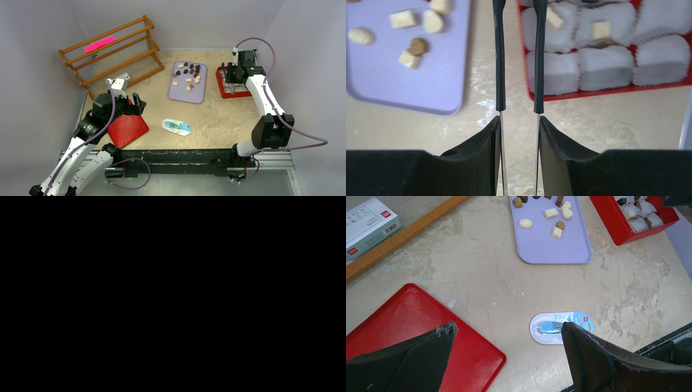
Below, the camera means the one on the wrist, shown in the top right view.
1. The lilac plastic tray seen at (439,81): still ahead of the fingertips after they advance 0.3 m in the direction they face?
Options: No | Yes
No
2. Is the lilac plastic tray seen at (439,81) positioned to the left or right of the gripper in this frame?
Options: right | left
left
